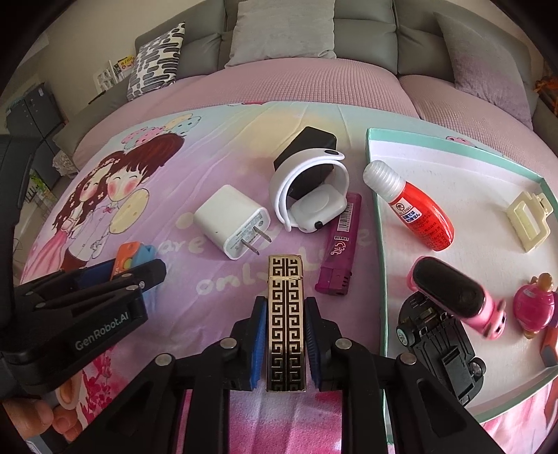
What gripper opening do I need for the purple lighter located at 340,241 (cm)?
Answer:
~1.9 centimeters
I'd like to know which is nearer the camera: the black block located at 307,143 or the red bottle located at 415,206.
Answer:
the red bottle
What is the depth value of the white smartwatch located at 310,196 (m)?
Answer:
~0.155 meters
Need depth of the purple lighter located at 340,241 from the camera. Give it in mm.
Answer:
~136 millimeters
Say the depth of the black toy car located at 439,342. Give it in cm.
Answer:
~7.7 centimeters
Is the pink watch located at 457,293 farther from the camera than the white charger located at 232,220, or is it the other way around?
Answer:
the white charger
